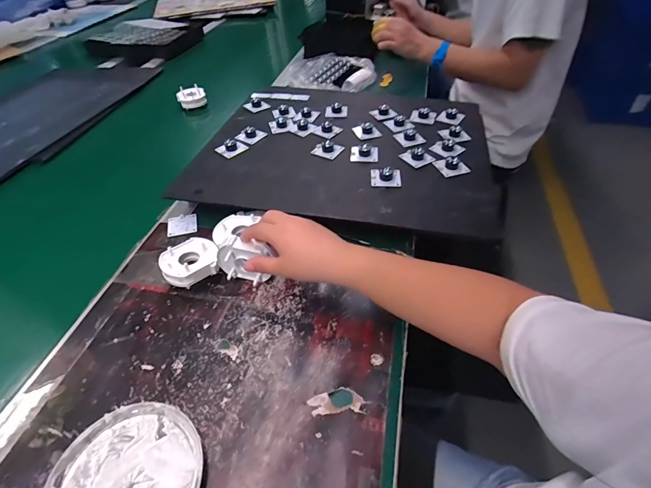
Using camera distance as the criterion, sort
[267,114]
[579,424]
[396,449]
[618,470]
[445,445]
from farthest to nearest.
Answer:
1. [267,114]
2. [445,445]
3. [396,449]
4. [579,424]
5. [618,470]

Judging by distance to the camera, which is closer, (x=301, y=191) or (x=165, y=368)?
(x=165, y=368)

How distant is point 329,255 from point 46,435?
0.323m

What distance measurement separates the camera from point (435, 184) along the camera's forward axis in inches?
21.24

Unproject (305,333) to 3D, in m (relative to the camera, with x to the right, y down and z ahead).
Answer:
(-0.023, 0.103, 0.407)

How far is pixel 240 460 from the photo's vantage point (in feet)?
1.050

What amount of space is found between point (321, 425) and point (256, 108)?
0.620m

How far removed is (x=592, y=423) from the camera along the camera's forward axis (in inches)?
8.75

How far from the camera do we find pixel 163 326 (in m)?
0.421

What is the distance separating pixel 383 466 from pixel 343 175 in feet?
1.282

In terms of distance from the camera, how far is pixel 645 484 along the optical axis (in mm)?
178

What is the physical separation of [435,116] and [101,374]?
66.6 centimetres

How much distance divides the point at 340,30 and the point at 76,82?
0.806 m

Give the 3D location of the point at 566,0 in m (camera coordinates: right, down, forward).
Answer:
(0.549, -0.557, 0.814)

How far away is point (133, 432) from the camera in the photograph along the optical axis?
1.118ft

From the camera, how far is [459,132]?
636mm

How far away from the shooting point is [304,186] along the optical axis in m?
0.536

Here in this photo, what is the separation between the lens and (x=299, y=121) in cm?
66.9

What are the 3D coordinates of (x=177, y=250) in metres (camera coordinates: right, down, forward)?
(-0.192, 0.009, 0.460)

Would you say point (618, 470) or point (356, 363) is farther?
point (356, 363)

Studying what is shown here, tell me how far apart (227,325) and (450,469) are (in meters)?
0.365

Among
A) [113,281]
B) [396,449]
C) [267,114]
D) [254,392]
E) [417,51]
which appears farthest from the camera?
[417,51]
